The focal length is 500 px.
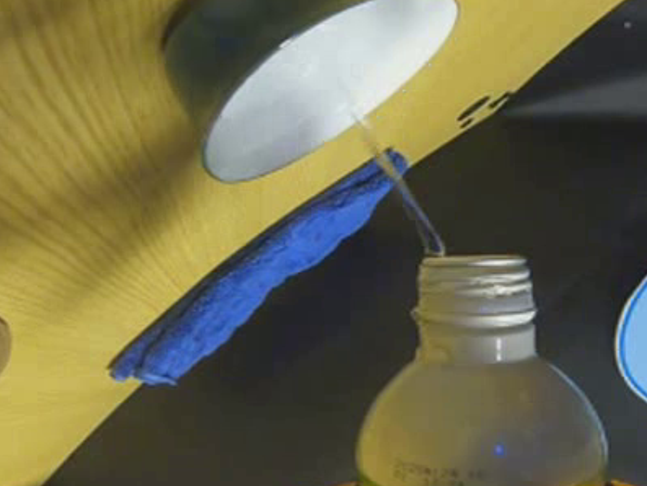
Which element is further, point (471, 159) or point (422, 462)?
point (471, 159)

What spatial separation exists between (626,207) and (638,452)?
38.2 cm

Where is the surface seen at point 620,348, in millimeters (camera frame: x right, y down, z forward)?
(341, 134, 487)

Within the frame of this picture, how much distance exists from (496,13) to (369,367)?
1.347ft

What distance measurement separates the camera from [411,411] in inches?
4.25

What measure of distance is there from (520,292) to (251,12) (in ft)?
0.361

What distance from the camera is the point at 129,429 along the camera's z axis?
505mm

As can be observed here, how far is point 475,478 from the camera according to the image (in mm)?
90

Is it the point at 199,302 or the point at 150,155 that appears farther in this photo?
the point at 199,302

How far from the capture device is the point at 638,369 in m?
0.468

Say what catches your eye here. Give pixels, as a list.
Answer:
- water bottle [483, 463]
- open teacup [328, 83]

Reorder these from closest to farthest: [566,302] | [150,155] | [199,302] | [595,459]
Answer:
[595,459] < [150,155] < [199,302] < [566,302]

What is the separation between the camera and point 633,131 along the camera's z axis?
0.629 meters

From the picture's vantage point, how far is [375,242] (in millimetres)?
602

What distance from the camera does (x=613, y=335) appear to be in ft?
1.630

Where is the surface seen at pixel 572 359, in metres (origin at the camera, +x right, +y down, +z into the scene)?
(0.279, 0.147, 0.493)

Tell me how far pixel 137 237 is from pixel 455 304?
19.7 cm

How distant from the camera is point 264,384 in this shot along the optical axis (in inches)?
20.40
